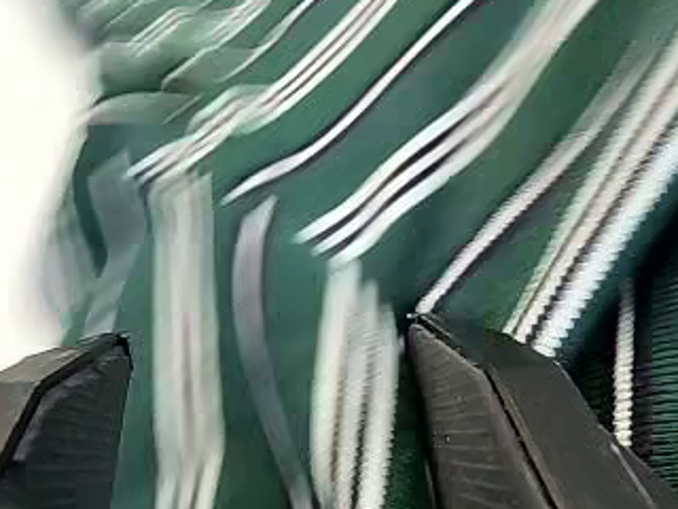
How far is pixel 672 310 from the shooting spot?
8.6cm

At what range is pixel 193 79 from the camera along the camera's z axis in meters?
0.174

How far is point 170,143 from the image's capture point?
16.0cm

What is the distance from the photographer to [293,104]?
0.141 meters

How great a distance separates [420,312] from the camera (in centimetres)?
9.5

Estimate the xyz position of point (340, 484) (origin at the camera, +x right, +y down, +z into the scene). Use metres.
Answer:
(0.000, 0.033, 0.090)

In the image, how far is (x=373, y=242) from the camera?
0.107m

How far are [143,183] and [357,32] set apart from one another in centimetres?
6.1

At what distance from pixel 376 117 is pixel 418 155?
0.015m

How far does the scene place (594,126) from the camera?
3.97 inches

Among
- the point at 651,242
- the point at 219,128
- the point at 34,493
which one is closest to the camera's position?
the point at 34,493

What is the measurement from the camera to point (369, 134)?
0.404 feet

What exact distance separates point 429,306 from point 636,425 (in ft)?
0.097

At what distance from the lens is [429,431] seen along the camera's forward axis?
0.087m

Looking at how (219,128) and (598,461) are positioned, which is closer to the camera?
(598,461)

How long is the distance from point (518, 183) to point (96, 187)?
115mm

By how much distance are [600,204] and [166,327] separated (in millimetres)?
80

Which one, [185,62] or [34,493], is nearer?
[34,493]

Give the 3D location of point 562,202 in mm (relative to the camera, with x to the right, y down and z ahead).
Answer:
(30, -7, 96)

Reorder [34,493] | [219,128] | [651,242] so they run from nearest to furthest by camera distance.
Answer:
1. [34,493]
2. [651,242]
3. [219,128]

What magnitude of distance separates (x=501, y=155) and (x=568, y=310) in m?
0.028

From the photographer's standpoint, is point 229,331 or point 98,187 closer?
point 229,331

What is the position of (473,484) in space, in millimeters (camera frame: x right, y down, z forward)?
(15, 27, 76)
